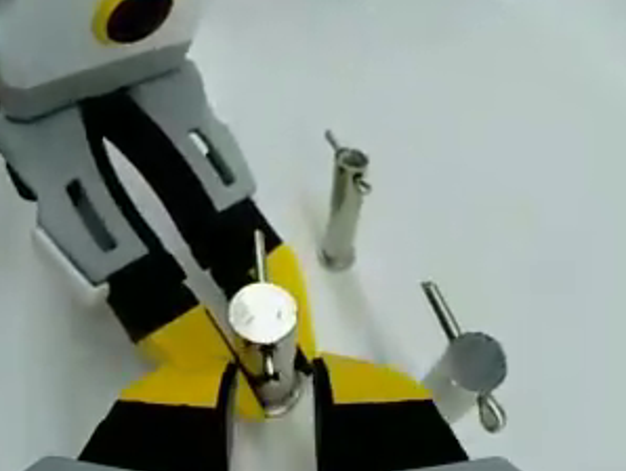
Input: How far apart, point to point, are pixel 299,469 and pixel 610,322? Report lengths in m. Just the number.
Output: 0.17
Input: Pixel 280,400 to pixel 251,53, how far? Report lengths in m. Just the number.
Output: 0.28
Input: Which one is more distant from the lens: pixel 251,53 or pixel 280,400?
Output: pixel 251,53
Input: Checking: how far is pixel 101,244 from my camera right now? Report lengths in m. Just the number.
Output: 0.13
